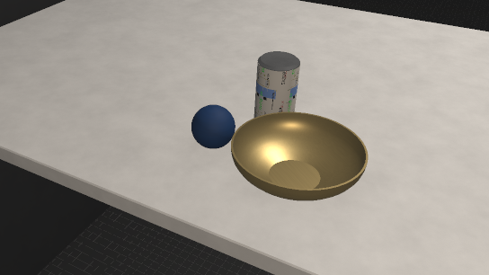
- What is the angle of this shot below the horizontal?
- around 34 degrees
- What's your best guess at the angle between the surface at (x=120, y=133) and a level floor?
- around 0 degrees
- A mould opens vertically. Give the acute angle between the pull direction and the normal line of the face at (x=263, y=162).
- around 23 degrees
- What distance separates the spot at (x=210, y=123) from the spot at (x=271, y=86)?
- around 11.4 centimeters
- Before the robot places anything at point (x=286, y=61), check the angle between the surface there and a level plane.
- around 0 degrees
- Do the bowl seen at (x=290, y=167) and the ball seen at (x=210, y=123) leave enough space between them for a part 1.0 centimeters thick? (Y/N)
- Y
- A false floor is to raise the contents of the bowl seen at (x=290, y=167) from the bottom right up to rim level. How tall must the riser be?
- around 5.1 centimeters
